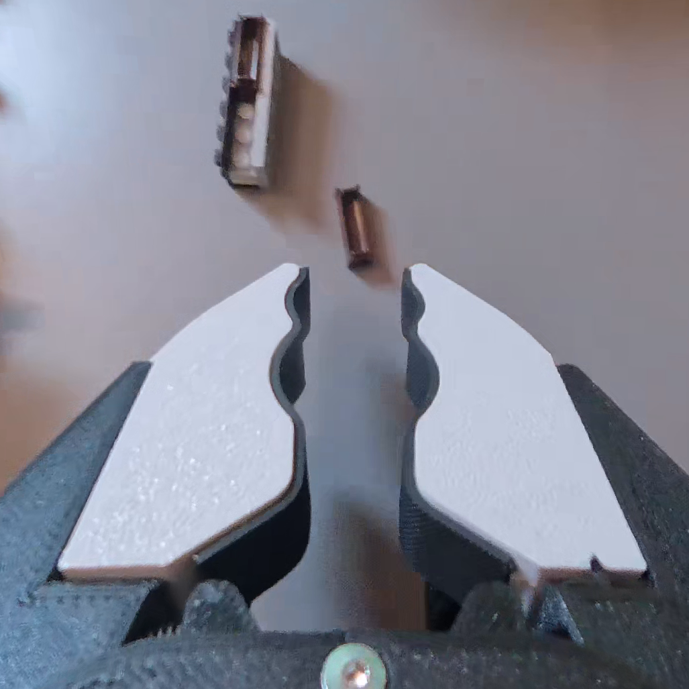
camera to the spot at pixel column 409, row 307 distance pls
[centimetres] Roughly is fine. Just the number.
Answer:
12
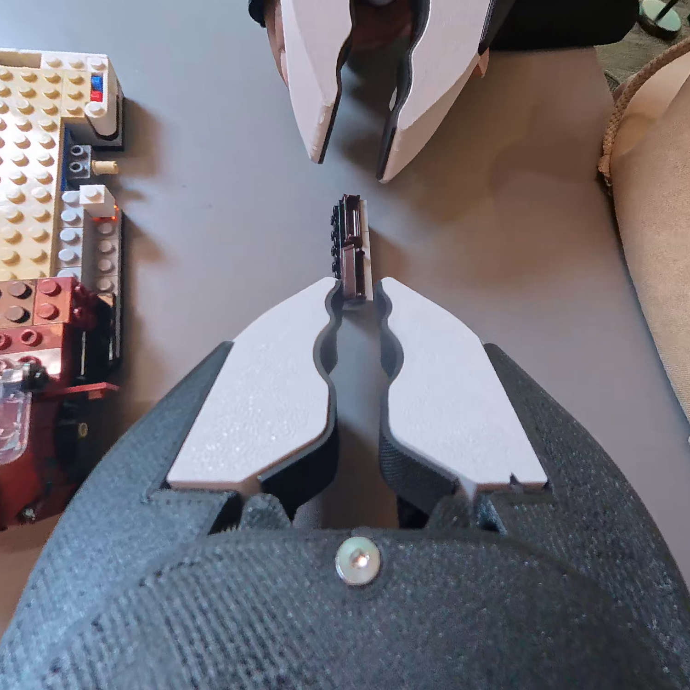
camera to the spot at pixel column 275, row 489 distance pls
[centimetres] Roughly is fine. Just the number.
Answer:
7
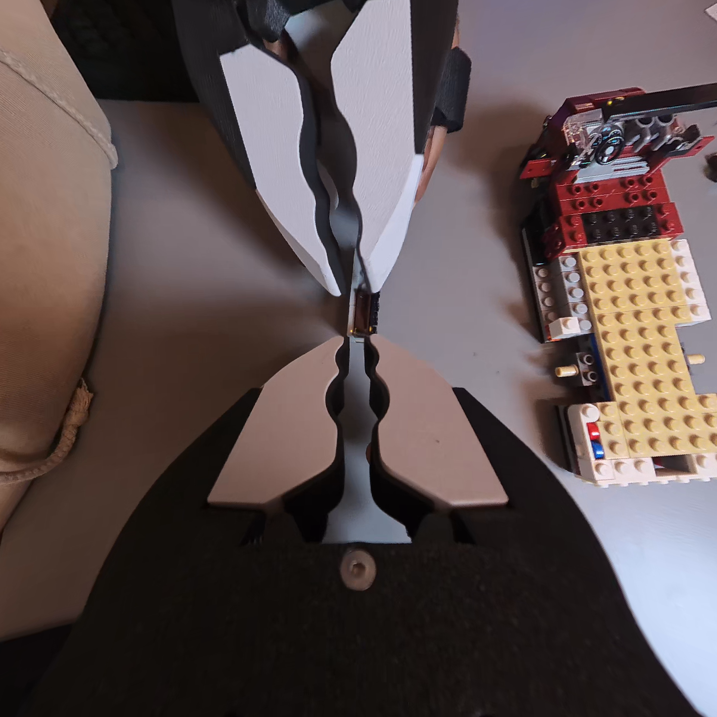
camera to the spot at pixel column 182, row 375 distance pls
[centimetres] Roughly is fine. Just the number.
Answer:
17
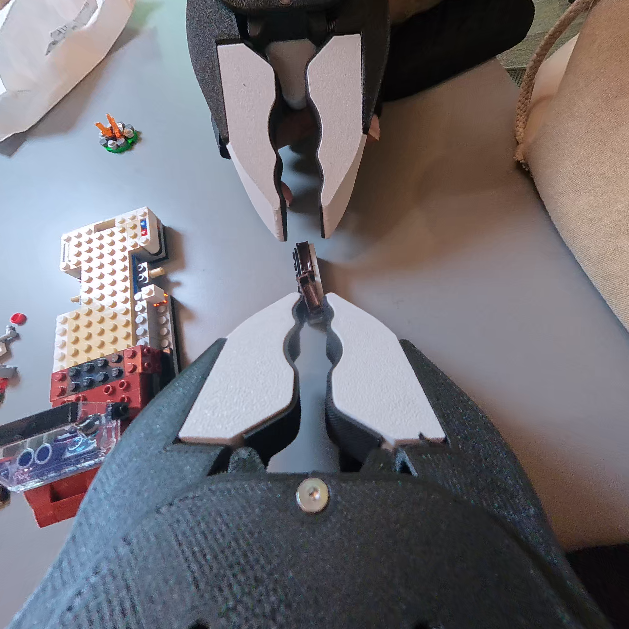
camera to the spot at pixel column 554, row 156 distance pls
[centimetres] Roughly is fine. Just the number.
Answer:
15
